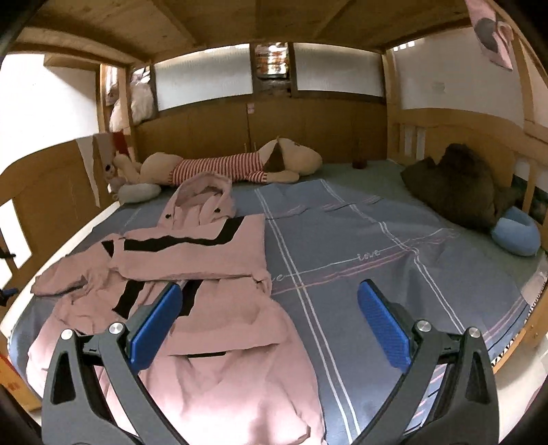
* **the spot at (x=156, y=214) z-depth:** 0.827 m
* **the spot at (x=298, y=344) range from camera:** 0.255 m
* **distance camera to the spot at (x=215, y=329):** 0.253 m
